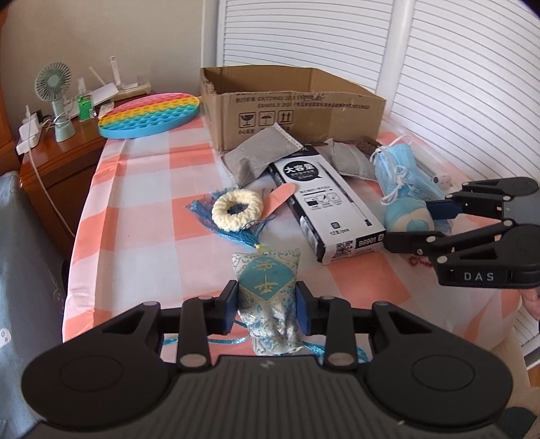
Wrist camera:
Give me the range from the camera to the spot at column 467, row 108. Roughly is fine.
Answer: 37 centimetres.
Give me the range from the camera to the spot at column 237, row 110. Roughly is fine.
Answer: 27 centimetres.
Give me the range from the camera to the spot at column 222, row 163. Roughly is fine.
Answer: 29 centimetres.
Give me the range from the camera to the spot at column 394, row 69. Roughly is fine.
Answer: 45 centimetres.
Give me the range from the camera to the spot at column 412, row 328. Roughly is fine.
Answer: 7 centimetres.
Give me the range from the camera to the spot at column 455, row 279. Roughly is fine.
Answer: 12 centimetres.
